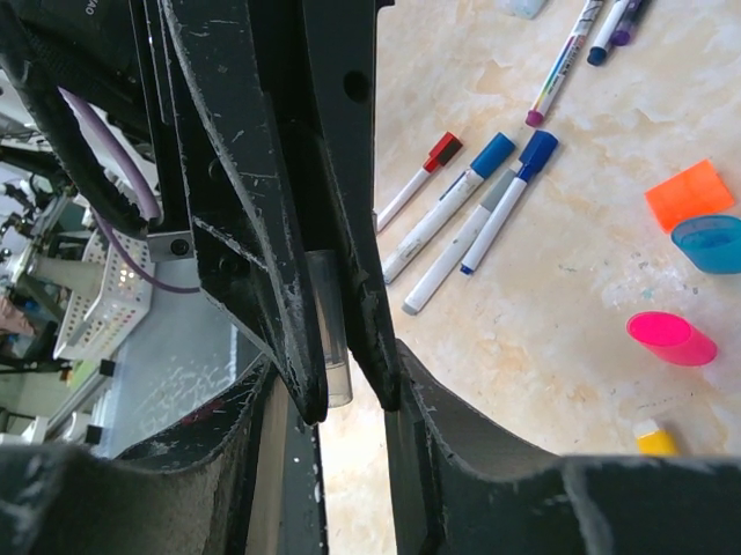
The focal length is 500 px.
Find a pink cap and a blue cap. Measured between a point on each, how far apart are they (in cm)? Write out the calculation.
Pink cap: pixel (672, 338), depth ≈ 20.5 cm
Blue cap: pixel (716, 244), depth ≈ 20.7 cm
Difference across the image ≈ 4.4 cm
Depth difference = 20.7 − 20.5 = 0.2 cm
Distance = √(difference across the image² + depth difference²) = √(4.4² + 0.2²) = 4.4 cm
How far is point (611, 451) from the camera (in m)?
0.235
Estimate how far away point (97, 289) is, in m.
0.955
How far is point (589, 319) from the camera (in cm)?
26.6
